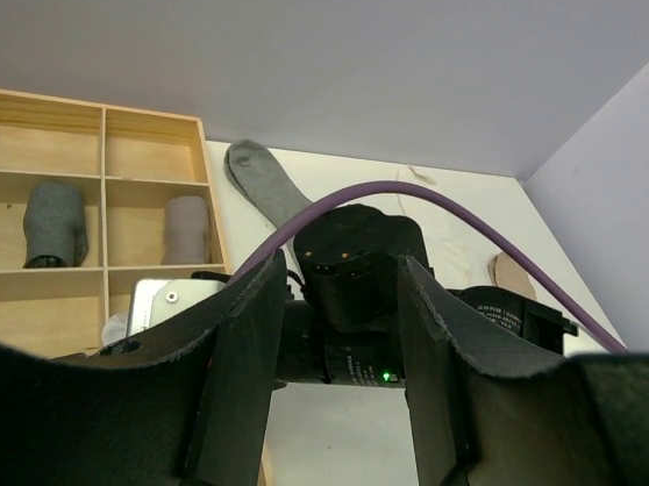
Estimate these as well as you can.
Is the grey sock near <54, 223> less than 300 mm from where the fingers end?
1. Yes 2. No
2

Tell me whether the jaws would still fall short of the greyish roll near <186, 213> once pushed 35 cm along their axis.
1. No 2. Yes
1

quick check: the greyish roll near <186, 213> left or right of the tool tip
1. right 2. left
2

